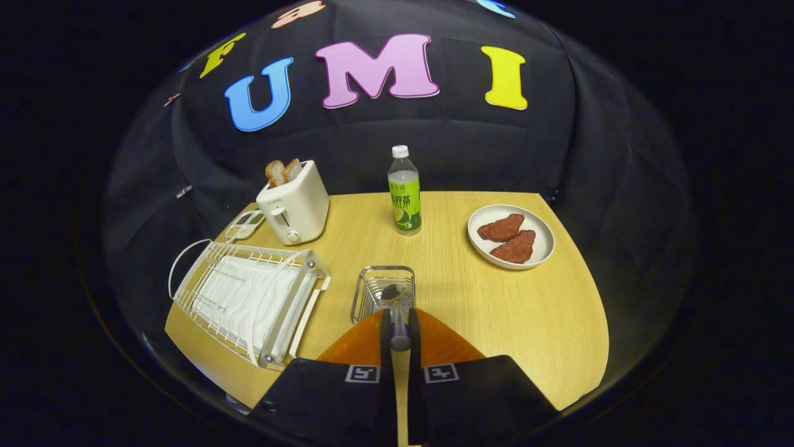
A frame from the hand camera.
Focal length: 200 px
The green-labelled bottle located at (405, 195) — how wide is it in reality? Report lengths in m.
About 0.057 metres

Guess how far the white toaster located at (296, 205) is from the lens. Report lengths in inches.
About 15.4 inches

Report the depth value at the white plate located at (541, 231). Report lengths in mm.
About 383 millimetres

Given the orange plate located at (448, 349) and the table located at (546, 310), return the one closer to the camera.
The orange plate

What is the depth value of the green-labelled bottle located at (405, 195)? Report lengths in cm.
About 37.6 centimetres

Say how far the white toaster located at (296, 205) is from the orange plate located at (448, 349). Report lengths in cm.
About 41.7 centimetres

